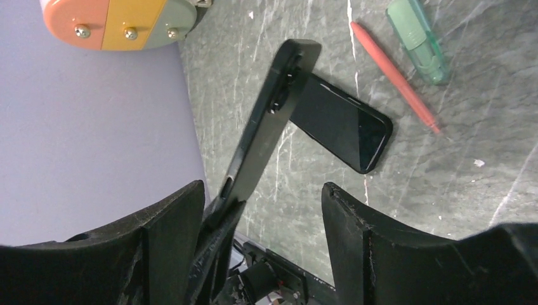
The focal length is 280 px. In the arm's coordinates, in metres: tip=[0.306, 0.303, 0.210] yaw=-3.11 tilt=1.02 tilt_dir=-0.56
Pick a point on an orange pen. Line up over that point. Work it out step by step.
Orange pen: pixel (394, 76)
Spot straight below the gripper: (433, 127)
Error right in the picture ≈ -0.042 m
Error up in the picture ≈ 0.042 m
Picture right, in the arm's axes = (cos(yaw), sin(yaw)) = (cos(-3.11), sin(-3.11)) = (-1.000, -0.032)
Picture up, in the arm's axes = (-sin(yaw), cos(yaw)) = (0.032, -1.000)
Move = error right × picture right + error up × picture up = -0.042 × (-1.000, -0.032) + 0.042 × (0.032, -1.000) = (0.043, -0.041) m
Target = tip + move = (0.306, 0.303) + (0.043, -0.041) = (0.349, 0.262) m
Length of the move = √(0.043² + (-0.041)²) = 0.059 m
Lined up already (within 0.02 m)? 0.059 ≥ 0.02, so no
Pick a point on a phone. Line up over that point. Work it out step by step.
Phone: pixel (341, 122)
Spot straight below the gripper: (433, 127)
Error right in the picture ≈ -0.100 m
Error up in the picture ≈ -0.016 m
Picture right, in the arm's axes = (cos(yaw), sin(yaw)) = (cos(-3.11), sin(-3.11)) = (-1.000, -0.032)
Picture up, in the arm's axes = (-sin(yaw), cos(yaw)) = (0.032, -1.000)
Move = error right × picture right + error up × picture up = -0.100 × (-1.000, -0.032) + (-0.016) × (0.032, -1.000) = (0.099, 0.019) m
Target = tip + move = (0.306, 0.303) + (0.099, 0.019) = (0.405, 0.322) m
Length of the move = √(0.099² + 0.019²) = 0.101 m
Lined up already (within 0.02 m)? 0.101 ≥ 0.02, so no
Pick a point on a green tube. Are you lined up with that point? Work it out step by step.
Green tube: pixel (406, 15)
Spot straight below the gripper: (433, 127)
Error right in the picture ≈ -0.037 m
Error up in the picture ≈ 0.095 m
Picture right, in the arm's axes = (cos(yaw), sin(yaw)) = (cos(-3.11), sin(-3.11)) = (-1.000, -0.032)
Picture up, in the arm's axes = (-sin(yaw), cos(yaw)) = (0.032, -1.000)
Move = error right × picture right + error up × picture up = -0.037 × (-1.000, -0.032) + 0.095 × (0.032, -1.000) = (0.040, -0.094) m
Target = tip + move = (0.306, 0.303) + (0.040, -0.094) = (0.346, 0.209) m
Length of the move = √(0.040² + (-0.094)²) = 0.102 m
Lined up (within 0.02 m)? 0.102 ≥ 0.02, so no
